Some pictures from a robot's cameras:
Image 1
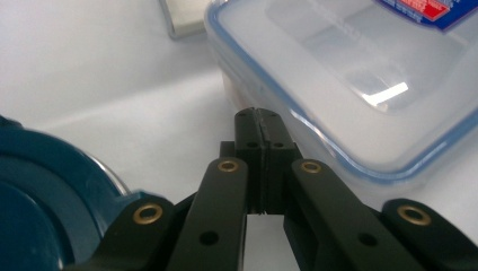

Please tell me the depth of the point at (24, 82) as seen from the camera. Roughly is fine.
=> 197 mm
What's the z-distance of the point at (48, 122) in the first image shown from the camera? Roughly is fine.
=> 178 mm
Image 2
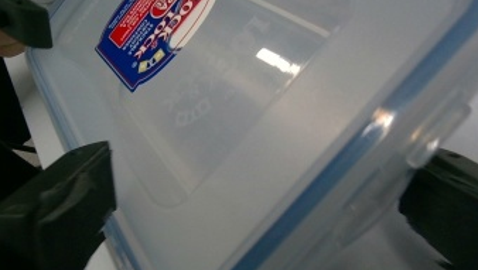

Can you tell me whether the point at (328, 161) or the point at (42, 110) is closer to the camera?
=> the point at (328, 161)
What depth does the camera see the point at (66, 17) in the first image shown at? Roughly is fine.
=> 232 mm
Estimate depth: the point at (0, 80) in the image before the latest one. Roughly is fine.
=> 198 mm
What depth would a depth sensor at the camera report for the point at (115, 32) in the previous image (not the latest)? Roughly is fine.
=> 220 mm
